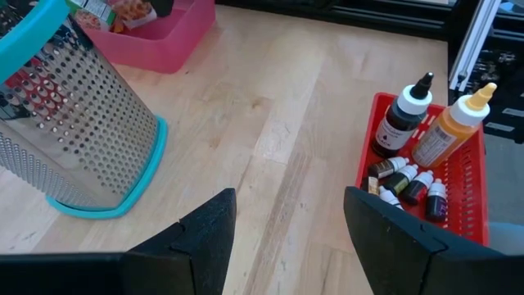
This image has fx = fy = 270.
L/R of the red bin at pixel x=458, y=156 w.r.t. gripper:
right
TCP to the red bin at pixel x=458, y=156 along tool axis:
17 cm
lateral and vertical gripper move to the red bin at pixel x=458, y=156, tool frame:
right by 20 cm, then down by 5 cm
